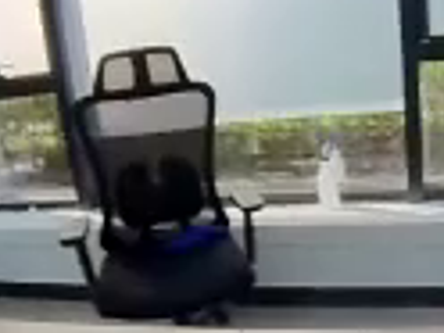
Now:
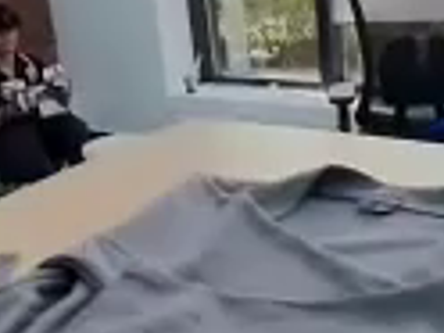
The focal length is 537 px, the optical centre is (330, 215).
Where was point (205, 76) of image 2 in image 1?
out of view
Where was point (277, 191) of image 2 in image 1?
out of view
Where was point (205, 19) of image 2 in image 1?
out of view
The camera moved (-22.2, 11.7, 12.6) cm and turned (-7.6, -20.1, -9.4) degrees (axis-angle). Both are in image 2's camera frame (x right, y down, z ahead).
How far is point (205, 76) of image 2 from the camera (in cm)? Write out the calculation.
Match in image 1: out of view, so can't triangulate
Estimated depth ≈ 312.5 cm
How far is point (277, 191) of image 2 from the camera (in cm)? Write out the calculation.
Match in image 1: out of view, so can't triangulate
Estimated depth ≈ 54.4 cm
